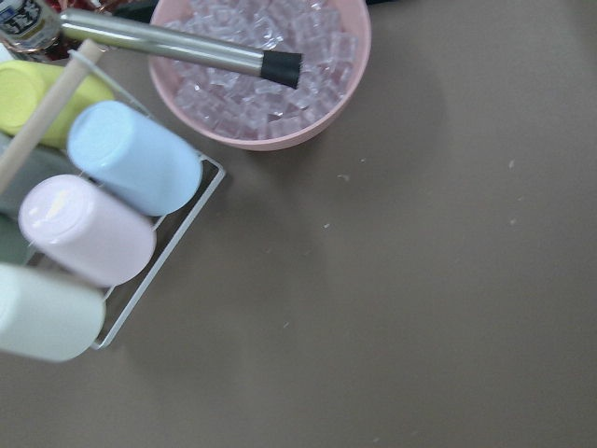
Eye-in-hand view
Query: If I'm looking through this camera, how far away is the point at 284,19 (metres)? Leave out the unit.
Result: 0.419
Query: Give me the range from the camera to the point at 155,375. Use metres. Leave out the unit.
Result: 0.430
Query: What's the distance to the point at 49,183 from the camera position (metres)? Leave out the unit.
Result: 0.309
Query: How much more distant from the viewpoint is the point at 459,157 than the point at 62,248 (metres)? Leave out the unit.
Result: 0.128
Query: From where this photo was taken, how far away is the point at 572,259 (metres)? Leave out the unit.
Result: 0.409
